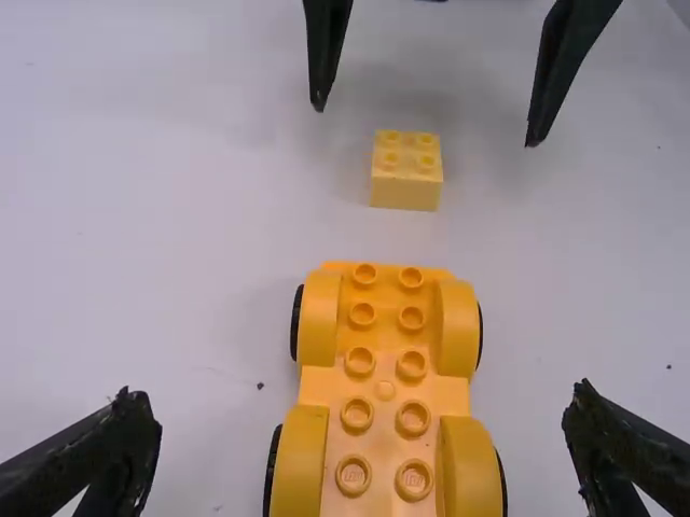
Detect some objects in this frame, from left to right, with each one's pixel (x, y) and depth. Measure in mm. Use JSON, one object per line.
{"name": "yellow toy brick", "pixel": [381, 423], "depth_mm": 120}
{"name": "yellow toy brick", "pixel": [406, 167], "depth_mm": 192}

